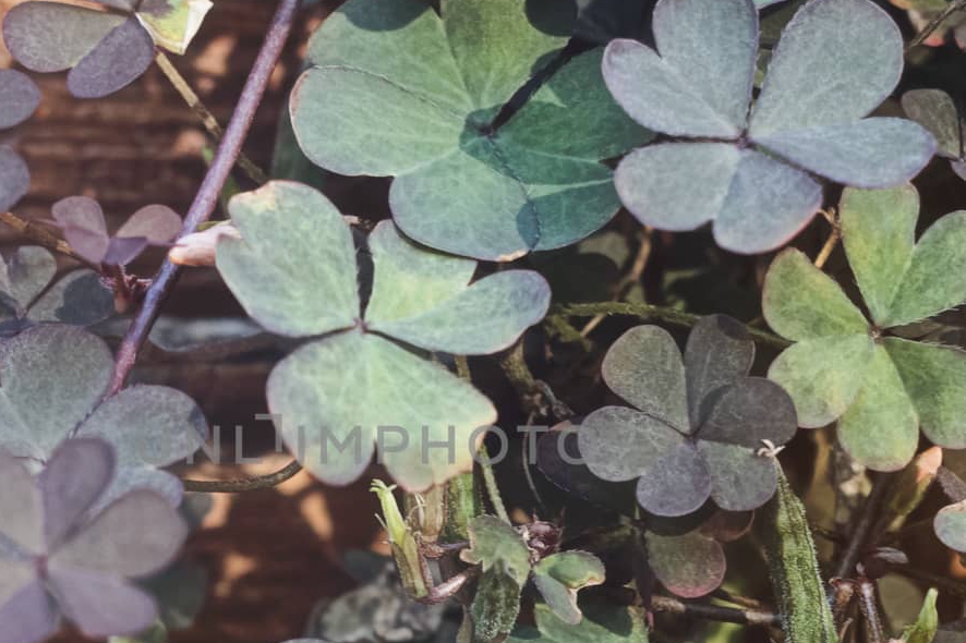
**I want to know how far the green leaf at (457, 107) is from the camera. Roughly is fine.**
11 centimetres

